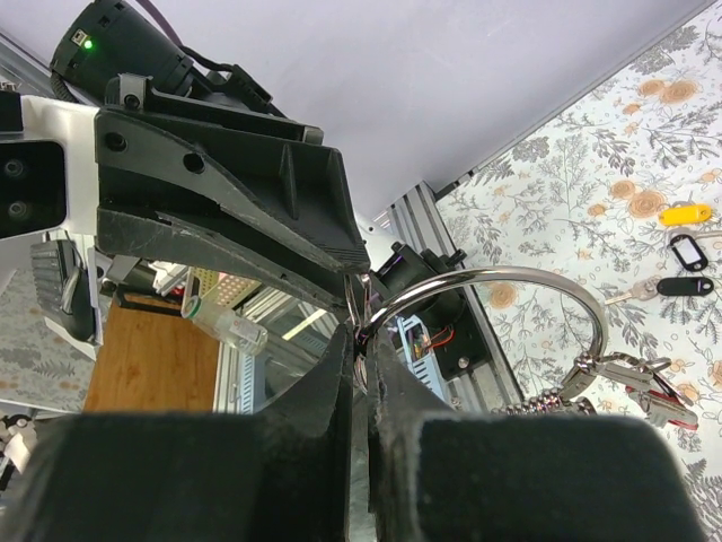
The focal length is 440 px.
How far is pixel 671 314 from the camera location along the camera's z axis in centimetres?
44.9

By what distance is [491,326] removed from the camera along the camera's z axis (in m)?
0.58

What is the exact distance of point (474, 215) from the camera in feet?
2.32

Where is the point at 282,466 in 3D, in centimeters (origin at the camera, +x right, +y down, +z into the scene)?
(-0.6, 1.4, 3.3)

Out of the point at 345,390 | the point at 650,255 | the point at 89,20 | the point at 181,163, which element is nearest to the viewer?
the point at 345,390

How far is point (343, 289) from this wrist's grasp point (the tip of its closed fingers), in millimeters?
22

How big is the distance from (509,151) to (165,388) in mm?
1881

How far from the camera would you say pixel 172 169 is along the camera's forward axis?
0.17 meters

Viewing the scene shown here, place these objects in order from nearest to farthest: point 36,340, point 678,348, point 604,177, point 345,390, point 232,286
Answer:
point 345,390, point 678,348, point 604,177, point 232,286, point 36,340

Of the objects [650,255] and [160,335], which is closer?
[650,255]

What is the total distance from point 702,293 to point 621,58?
0.44m

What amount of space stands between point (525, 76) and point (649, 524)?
31.84 inches

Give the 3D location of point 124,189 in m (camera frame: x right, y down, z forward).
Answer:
(-0.102, -0.037, 0.186)

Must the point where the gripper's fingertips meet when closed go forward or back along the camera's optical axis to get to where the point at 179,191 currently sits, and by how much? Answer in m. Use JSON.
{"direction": "forward", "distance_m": 0.037}

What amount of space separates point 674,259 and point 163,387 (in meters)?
2.06

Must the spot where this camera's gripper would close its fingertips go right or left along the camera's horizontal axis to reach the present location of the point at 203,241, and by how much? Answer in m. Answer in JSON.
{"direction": "left", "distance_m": 0.066}

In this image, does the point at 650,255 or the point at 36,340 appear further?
the point at 36,340

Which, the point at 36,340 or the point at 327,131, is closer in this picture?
the point at 327,131

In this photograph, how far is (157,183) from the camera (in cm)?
18.5

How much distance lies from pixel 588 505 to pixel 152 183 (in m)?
0.20

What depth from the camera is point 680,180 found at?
515mm

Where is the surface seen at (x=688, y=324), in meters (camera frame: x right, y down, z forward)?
(0.322, 0.048, 0.435)

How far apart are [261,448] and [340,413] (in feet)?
0.15

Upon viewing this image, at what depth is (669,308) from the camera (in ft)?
1.49

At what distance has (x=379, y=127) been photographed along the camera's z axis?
74.8cm

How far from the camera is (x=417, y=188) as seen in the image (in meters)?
0.83

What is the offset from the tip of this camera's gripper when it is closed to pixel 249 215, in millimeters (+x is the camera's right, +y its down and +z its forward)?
(-43, -42, 17)
